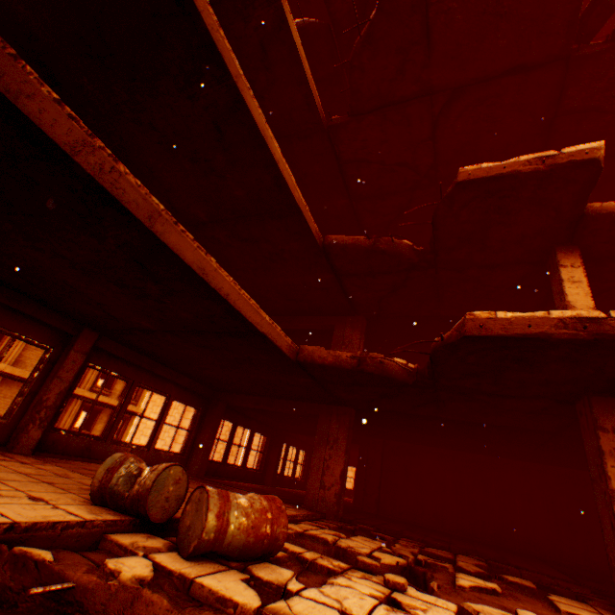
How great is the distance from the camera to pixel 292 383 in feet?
25.8

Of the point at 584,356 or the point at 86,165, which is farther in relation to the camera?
the point at 584,356

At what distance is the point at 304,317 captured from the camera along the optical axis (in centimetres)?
1112

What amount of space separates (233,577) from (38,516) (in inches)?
64.6

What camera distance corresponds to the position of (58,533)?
248 centimetres

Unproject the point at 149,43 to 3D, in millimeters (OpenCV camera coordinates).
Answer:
(-2297, -3833, 4469)

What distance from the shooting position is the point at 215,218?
750cm

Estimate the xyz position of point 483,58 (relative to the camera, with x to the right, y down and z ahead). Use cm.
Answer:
(357, -505, 623)

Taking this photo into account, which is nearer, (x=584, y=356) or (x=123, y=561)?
(x=123, y=561)

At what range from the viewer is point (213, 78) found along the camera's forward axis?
185 inches

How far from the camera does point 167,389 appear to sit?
9.20 meters

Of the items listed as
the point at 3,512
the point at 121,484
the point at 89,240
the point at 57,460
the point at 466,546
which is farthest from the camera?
the point at 466,546

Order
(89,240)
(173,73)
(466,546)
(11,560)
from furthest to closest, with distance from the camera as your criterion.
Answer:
(466,546)
(173,73)
(89,240)
(11,560)

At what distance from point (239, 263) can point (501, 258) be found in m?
6.65

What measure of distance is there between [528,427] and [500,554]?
313cm

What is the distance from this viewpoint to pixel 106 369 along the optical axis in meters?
7.63

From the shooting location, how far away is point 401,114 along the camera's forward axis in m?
7.43

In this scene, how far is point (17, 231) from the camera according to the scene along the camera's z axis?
3900mm

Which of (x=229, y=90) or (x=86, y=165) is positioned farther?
(x=229, y=90)

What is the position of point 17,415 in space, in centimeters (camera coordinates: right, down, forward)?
(-567, 211, 602)

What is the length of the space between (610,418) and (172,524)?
20.3 ft

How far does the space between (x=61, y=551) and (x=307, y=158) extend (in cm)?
925

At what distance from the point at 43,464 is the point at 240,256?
5941 millimetres
